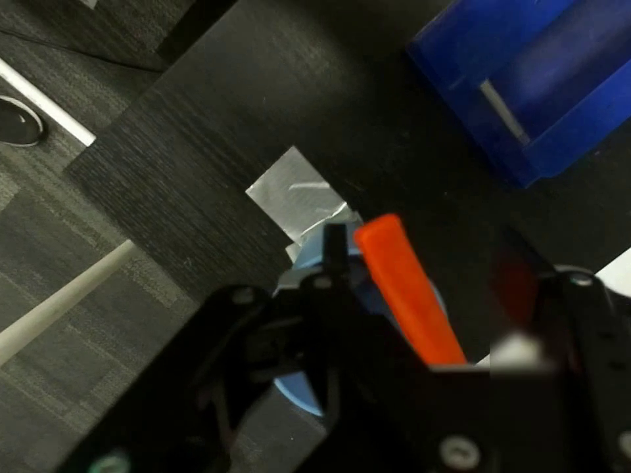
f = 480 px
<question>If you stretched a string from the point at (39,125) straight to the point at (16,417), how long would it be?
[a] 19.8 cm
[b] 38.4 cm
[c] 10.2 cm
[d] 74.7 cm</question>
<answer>[d]</answer>
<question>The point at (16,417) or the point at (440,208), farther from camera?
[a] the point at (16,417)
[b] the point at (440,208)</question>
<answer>[a]</answer>
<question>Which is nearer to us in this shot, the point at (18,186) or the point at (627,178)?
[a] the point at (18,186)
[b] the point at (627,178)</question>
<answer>[b]</answer>
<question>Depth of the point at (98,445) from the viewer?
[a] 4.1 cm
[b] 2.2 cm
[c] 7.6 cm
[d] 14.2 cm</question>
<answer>[c]</answer>
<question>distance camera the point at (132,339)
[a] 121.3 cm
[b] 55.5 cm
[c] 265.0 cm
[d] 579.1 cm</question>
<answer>[a]</answer>
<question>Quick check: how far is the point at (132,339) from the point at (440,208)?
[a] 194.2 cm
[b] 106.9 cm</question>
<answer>[b]</answer>
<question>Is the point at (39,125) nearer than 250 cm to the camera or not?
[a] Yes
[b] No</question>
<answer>[a]</answer>
